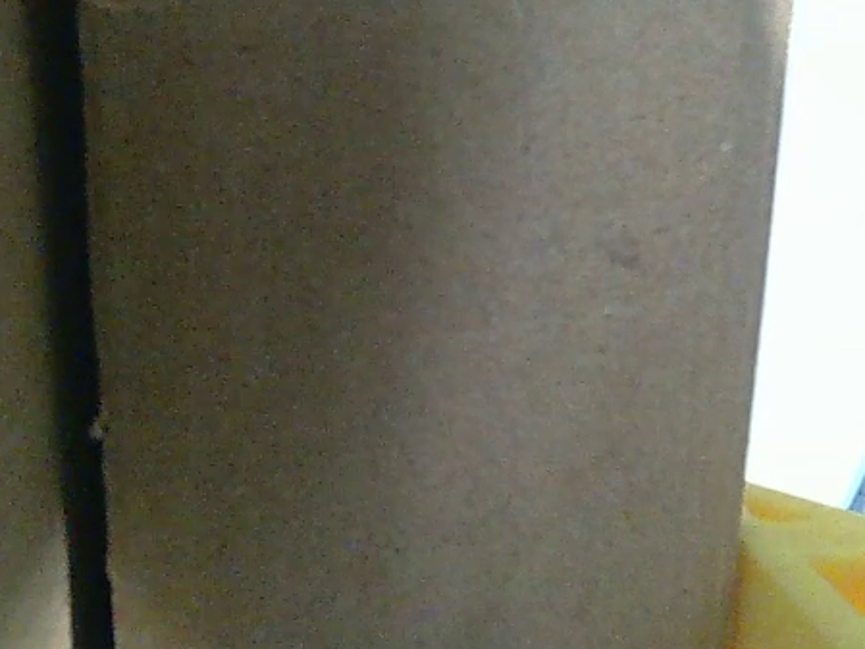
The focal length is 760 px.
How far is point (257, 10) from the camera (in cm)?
4.8
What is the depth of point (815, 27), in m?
0.204
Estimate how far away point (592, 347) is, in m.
0.055
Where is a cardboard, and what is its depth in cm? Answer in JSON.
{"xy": [434, 29], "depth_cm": 4.9}
